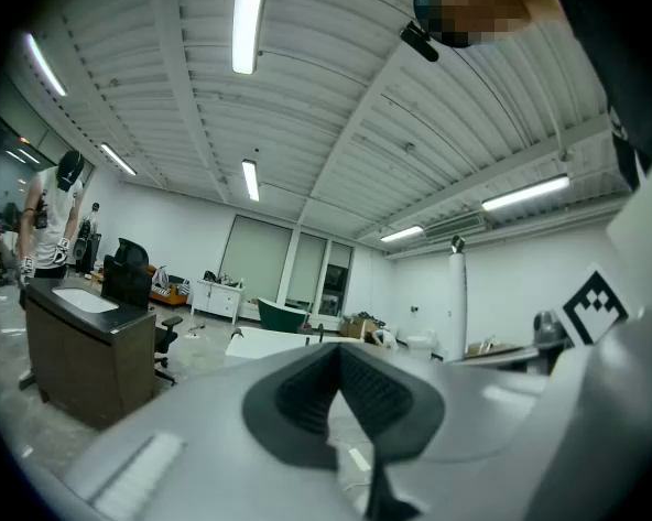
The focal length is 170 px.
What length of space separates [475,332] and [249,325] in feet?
14.870

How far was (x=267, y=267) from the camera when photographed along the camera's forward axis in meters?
3.987

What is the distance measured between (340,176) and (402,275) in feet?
11.154

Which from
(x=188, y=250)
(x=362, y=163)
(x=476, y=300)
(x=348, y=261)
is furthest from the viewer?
(x=348, y=261)

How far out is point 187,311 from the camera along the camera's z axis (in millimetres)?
2922

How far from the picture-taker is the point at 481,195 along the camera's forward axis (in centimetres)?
178.1

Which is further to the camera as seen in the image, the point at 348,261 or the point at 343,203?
the point at 348,261

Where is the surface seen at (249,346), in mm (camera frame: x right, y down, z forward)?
(-763, 850, 1462)

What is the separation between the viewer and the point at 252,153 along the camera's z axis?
6.859 feet

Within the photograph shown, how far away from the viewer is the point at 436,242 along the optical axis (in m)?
3.184

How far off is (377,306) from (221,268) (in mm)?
4297

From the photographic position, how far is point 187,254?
3326mm

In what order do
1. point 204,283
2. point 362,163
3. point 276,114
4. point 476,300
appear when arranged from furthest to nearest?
point 204,283, point 476,300, point 362,163, point 276,114

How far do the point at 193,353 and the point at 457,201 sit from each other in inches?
168.41

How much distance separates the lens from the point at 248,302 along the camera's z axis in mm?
3701

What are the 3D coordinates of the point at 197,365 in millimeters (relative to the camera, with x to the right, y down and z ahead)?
(-1399, 1129, 1370)

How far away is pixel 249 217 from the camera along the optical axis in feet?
12.910

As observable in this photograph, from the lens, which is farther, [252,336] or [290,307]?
[290,307]

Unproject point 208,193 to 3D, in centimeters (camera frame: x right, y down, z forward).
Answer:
(-282.6, -160.8, 337.8)

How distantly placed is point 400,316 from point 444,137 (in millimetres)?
4171

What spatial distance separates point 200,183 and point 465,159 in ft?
15.577

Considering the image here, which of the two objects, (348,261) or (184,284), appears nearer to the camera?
(184,284)

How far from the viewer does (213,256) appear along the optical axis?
356.1 cm
